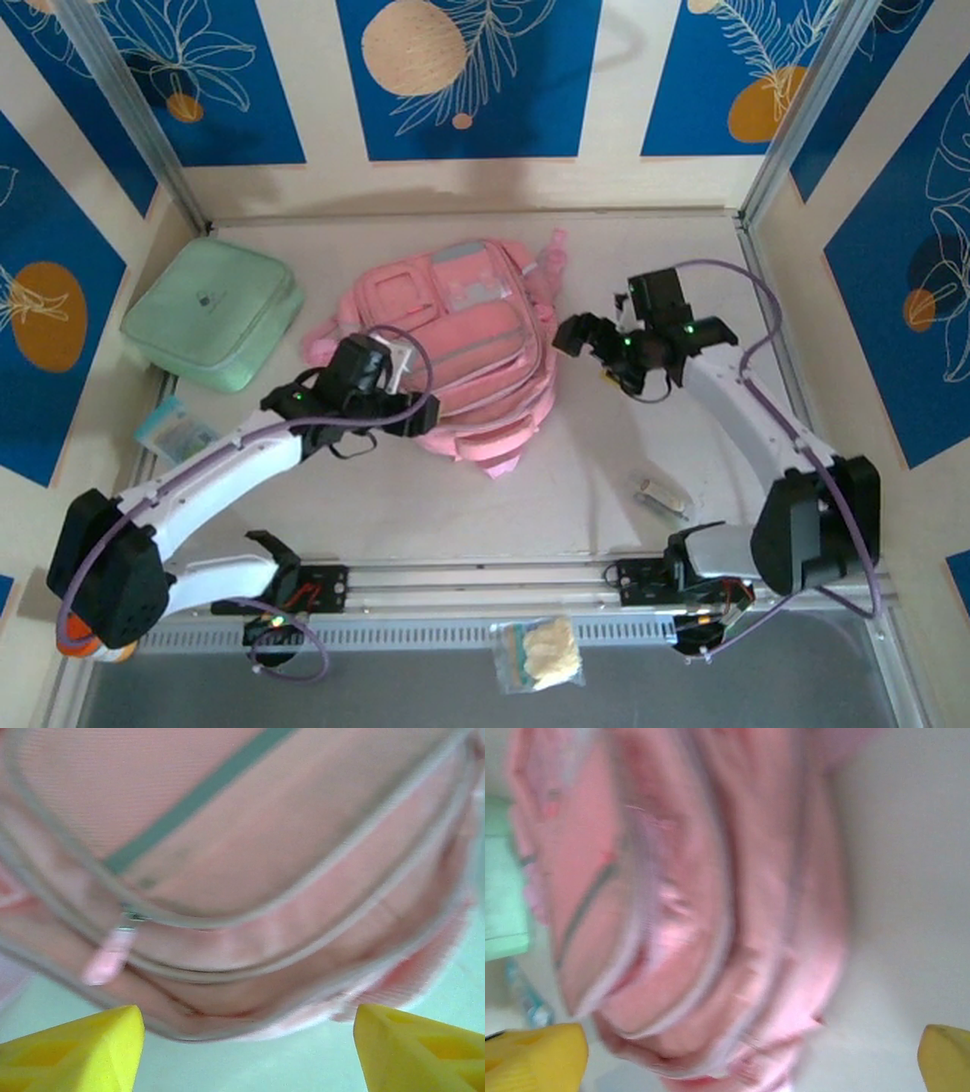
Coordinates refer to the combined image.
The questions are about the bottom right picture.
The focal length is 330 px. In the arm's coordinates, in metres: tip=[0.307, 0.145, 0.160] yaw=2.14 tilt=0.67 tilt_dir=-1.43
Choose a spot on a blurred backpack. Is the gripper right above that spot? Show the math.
Blurred backpack: at (691, 932)
Going straight down, the gripper lands at: (887, 939)
Offset right in the image ≈ -0.089 m
Offset up in the image ≈ 0.008 m
Image right, in the arm's axes = (cos(yaw), sin(yaw)) = (cos(2.14), sin(2.14)) = (-0.539, 0.842)
Image up, in the arm's axes = (-sin(yaw), cos(yaw)) = (-0.842, -0.539)
Move = offset right × image right + offset up × image up = -0.089 × (-0.539, 0.842) + 0.008 × (-0.842, -0.539) = (0.041, -0.079) m
Goal = tip + move = (0.307, 0.145) + (0.041, -0.079) = (0.348, 0.066) m
Distance to move = √(0.041² + (-0.079)²) = 0.089 m
Lined up (within 0.02 m)? 0.089 ≥ 0.02, so no
